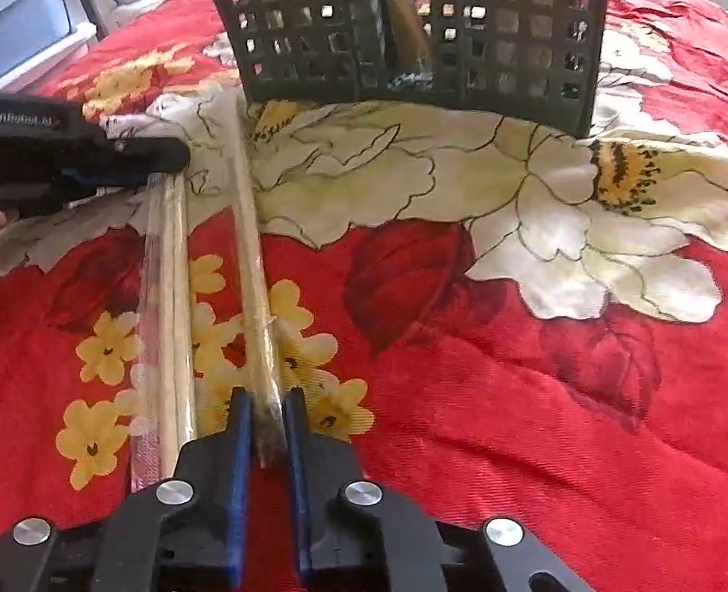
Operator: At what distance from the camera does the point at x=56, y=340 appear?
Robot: 13.9 cm
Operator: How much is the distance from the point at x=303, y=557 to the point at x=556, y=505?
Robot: 6.7 cm
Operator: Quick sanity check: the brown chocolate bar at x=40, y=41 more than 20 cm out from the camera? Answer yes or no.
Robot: I don't see a brown chocolate bar.
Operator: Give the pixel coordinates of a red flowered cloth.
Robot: x=608, y=397
